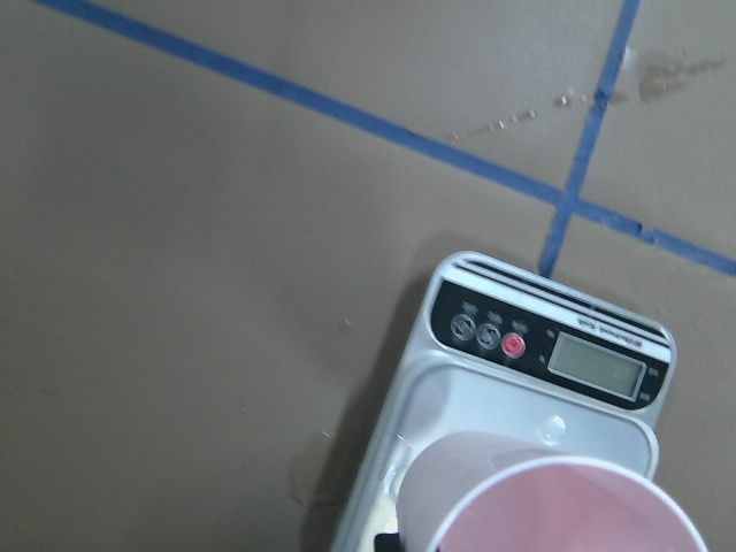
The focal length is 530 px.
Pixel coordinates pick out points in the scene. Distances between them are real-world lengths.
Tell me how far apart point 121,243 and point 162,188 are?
34mm

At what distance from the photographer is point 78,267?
0.265 m

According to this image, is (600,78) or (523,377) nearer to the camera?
(523,377)

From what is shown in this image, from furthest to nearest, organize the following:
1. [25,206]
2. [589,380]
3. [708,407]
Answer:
[708,407] → [589,380] → [25,206]

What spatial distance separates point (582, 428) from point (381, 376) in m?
0.108

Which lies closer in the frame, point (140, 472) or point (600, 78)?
point (140, 472)

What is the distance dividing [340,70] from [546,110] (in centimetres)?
11.7

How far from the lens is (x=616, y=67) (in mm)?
307

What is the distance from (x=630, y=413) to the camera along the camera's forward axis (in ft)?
0.964

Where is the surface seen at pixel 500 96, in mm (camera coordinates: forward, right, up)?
(296, 73, 101)

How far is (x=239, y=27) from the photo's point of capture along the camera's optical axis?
0.273 meters

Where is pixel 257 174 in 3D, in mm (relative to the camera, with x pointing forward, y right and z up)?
(277, -58, 54)

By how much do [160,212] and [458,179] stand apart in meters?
0.157

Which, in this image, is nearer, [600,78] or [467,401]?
[467,401]

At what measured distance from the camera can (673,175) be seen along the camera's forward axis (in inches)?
12.40

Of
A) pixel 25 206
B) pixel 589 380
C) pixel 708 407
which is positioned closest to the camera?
pixel 25 206

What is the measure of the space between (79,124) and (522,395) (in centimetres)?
25.8

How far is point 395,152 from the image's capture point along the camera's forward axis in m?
0.288

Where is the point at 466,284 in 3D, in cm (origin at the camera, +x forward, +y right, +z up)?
(27.9, 5.1, -0.3)

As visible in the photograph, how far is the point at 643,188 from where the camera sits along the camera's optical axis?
0.312 metres

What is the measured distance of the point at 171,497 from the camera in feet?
0.902

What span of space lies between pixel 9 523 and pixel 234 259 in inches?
6.74

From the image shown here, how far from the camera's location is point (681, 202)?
0.316m
